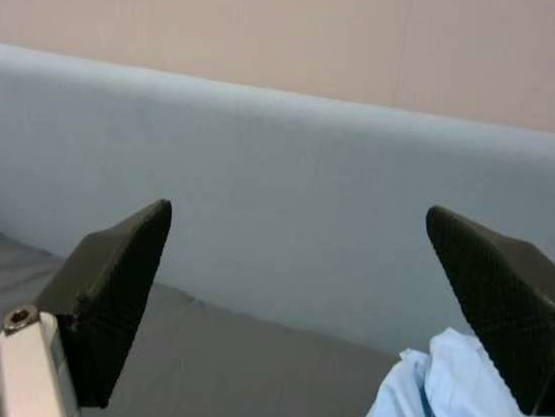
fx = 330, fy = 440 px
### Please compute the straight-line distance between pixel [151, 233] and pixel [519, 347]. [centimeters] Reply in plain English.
My estimate is 11.0 cm.

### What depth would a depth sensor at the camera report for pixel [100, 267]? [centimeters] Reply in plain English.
Roughly 8.6 cm.

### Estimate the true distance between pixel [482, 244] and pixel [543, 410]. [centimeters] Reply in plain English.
Roughly 3.4 cm in a straight line.

